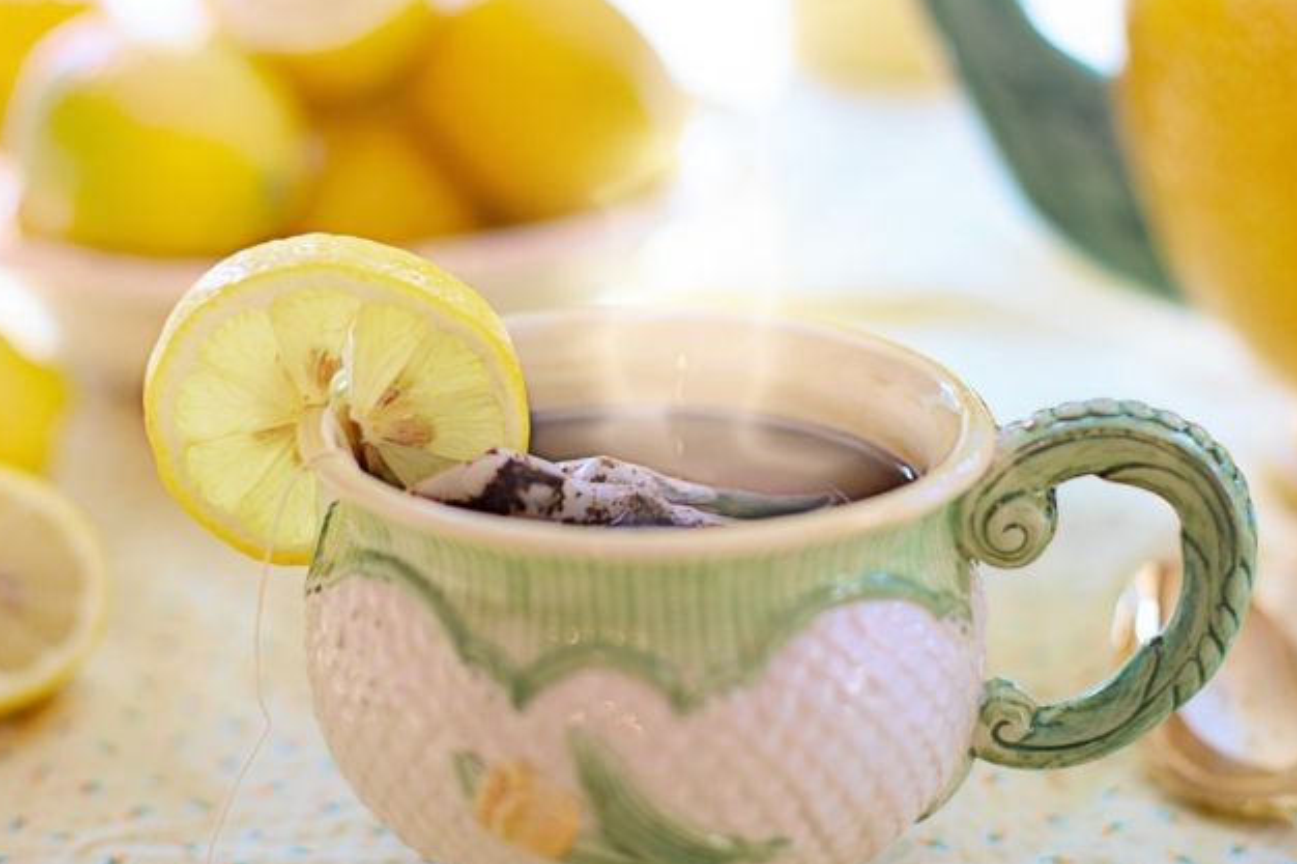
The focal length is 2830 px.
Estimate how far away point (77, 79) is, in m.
0.648
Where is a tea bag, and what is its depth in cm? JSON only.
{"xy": [599, 492], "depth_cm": 43.6}
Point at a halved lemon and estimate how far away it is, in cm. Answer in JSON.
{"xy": [315, 367], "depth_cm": 45.1}
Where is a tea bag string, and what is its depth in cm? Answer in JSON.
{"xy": [260, 684], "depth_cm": 45.1}
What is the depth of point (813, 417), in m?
0.478
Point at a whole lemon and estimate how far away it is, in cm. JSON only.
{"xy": [154, 144], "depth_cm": 64.3}
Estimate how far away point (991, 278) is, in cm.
78.4
